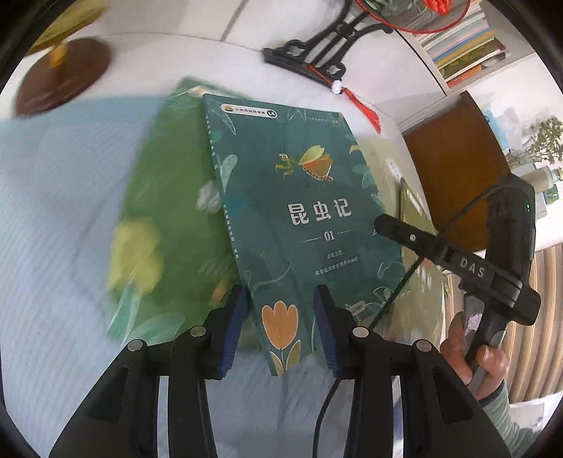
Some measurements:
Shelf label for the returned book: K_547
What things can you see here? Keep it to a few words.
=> Dark green book, larger green book, black grippers, cables, red tassels, row of books, a hand
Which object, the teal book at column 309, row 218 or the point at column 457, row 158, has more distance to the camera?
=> The point at column 457, row 158.
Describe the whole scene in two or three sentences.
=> A dark green book with leaf and flower decorations lies on top of a larger green book on a pale surface. Black gripper fingers reach in from the bottom edge, and a person's hand holds another black device on the right. Behind them are a black stand, some red tassels and a row of books.
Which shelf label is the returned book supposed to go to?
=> The returned book should go to the shelf labelled K_547.
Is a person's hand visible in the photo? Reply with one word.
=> Yes
